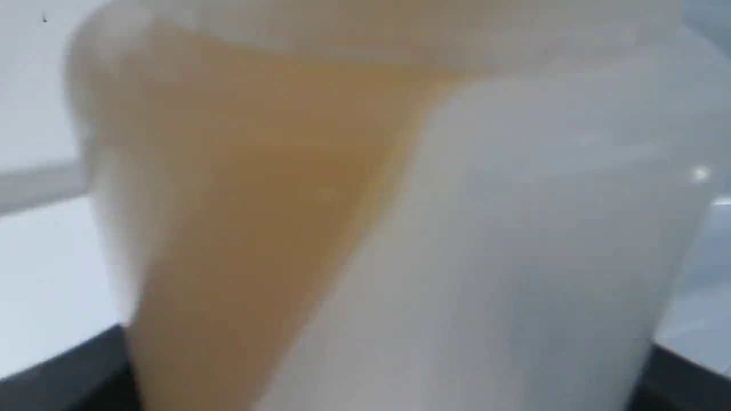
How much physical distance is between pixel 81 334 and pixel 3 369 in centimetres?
6.9

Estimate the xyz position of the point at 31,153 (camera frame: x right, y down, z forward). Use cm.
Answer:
(-16.8, -2.0, 25.8)

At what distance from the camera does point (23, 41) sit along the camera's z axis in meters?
0.215

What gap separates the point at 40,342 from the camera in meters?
0.383

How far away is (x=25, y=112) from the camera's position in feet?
0.783

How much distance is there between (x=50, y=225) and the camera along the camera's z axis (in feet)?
1.008

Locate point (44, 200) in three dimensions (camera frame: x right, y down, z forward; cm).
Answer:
(-18.0, 0.4, 28.8)

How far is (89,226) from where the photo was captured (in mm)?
341

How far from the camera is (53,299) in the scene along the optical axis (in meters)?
0.361

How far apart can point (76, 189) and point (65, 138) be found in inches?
1.80

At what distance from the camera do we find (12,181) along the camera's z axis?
25.9cm

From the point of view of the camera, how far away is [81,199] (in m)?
0.315

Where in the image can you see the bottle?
(514, 228)
